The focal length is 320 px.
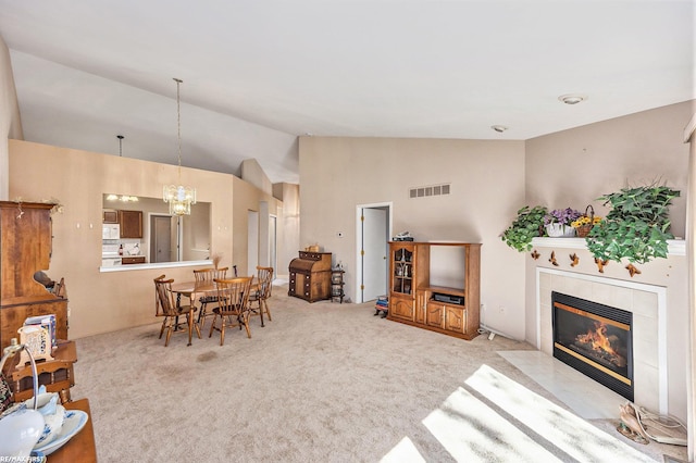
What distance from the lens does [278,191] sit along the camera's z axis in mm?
10438

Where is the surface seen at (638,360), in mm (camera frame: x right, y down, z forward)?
(2503, 1109, 2748)

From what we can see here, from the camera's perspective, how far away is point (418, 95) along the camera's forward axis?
318 cm

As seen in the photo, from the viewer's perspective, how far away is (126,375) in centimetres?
327

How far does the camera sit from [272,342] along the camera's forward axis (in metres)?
4.23

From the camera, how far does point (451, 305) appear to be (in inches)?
178

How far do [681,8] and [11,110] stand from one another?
663 centimetres

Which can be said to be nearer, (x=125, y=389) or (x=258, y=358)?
(x=125, y=389)

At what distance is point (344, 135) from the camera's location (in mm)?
6109

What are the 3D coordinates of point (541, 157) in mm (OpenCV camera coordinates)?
(2434, -939, 4027)

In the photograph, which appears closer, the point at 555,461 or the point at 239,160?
the point at 555,461

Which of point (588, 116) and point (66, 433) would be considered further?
point (588, 116)

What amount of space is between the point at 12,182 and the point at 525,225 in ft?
21.1

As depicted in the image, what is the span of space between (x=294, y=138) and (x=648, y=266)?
6.35 m

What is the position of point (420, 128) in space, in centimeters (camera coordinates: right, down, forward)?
(101, -143, 445)

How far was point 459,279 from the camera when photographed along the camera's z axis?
4957 mm

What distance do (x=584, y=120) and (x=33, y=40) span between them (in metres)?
5.89

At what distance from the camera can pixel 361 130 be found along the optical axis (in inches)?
207

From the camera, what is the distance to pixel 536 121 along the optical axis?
345 cm

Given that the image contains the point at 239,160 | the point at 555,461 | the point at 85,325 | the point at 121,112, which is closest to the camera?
the point at 555,461

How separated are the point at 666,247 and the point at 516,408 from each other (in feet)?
5.51

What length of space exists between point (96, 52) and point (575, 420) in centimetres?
578

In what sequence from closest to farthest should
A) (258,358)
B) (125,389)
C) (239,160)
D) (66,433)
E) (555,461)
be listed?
(66,433)
(555,461)
(125,389)
(258,358)
(239,160)
